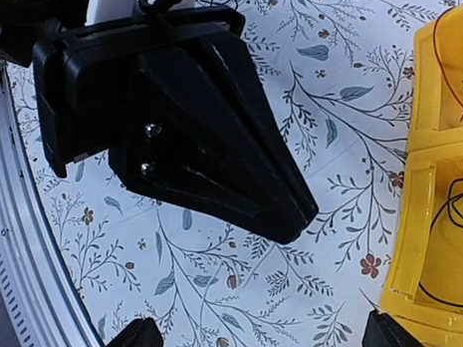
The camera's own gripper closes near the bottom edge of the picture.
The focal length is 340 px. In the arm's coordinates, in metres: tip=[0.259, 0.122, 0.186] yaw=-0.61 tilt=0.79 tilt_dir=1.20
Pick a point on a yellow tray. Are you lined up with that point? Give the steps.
Yellow tray: pixel (445, 258)
Spot straight below the gripper: (313, 293)
Offset right in the picture ~ 0.111 m
Offset up in the picture ~ 0.018 m
Picture right, in the arm's axes = (cos(yaw), sin(yaw)) = (cos(-0.61), sin(-0.61)) = (0.820, -0.573)
Picture up, in the arm's axes = (-sin(yaw), cos(yaw)) = (0.573, 0.820)
Move = offset right * picture right + offset up * picture up = 0.111 * (0.820, -0.573) + 0.018 * (0.573, 0.820) = (0.101, -0.049) m
Target = tip + move = (0.259, 0.122) + (0.101, -0.049) = (0.360, 0.073) m
Length of the move = sqrt(0.101**2 + (-0.049)**2) = 0.112 m
Lined up (within 0.02 m)? 0.112 >= 0.02, so no
